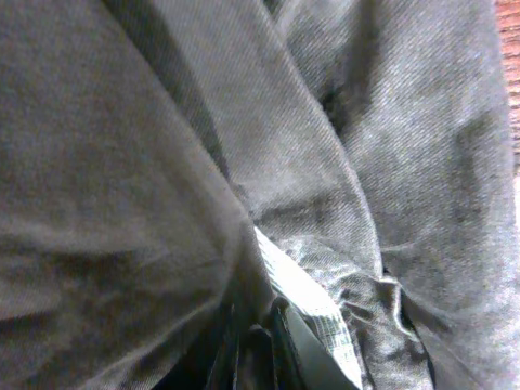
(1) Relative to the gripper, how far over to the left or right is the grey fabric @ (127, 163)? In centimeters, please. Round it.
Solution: Around 3cm to the left.
